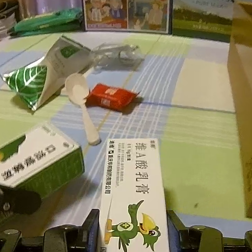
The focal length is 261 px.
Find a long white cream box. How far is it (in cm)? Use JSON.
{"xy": [133, 191], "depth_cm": 14.4}
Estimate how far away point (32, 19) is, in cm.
59.0
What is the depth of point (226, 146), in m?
0.276
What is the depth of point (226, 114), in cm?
32.2
